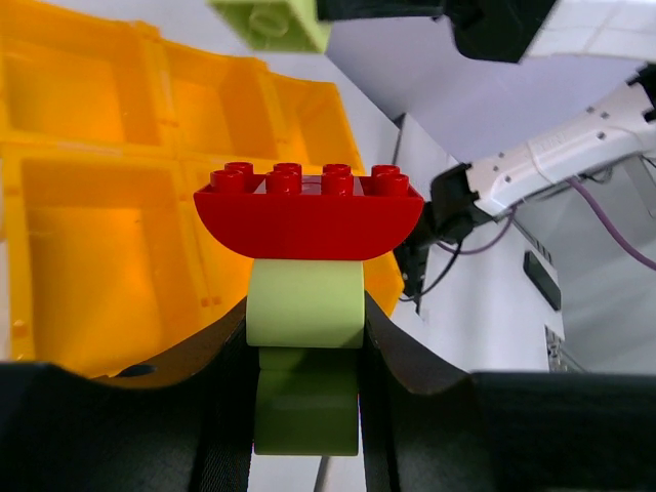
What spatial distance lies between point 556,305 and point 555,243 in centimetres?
22.8

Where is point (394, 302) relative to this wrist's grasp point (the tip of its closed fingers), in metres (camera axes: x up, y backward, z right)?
(-0.046, -0.323, 0.085)

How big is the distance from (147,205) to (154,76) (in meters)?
0.113

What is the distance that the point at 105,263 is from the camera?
33.6 centimetres

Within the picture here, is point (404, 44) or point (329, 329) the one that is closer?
point (329, 329)

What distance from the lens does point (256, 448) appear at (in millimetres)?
112

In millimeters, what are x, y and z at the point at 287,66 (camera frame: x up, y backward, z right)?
(278, -609, -60)

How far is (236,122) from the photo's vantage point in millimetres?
466

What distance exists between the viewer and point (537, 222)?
104.0cm

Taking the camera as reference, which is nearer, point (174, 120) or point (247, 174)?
point (247, 174)

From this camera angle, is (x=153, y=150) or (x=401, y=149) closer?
(x=153, y=150)

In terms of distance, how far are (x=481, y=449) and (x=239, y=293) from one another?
388 mm

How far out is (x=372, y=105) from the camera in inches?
28.89

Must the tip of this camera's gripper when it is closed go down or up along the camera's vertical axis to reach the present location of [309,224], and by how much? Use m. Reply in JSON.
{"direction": "up", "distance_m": 0.024}

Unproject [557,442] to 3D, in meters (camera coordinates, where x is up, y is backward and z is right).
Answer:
(-0.015, -0.031, 0.018)

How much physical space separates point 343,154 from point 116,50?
0.874ft

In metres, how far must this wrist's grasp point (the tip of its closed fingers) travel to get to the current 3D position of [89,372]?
0.240

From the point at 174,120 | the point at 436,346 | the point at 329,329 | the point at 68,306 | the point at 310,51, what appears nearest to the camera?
the point at 329,329

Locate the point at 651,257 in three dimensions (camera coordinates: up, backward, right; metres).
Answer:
(-0.025, -1.065, 0.872)

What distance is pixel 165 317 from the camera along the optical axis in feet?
1.126

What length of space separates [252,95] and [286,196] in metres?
0.378

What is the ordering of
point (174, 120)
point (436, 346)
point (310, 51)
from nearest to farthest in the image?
point (310, 51), point (174, 120), point (436, 346)

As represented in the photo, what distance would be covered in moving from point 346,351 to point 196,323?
213 mm

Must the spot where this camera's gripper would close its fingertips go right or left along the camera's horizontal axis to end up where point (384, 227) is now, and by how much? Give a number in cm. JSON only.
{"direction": "right", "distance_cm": 2.2}

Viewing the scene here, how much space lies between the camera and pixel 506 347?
0.738 metres

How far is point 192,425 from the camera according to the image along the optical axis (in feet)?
0.221

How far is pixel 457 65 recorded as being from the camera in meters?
0.688
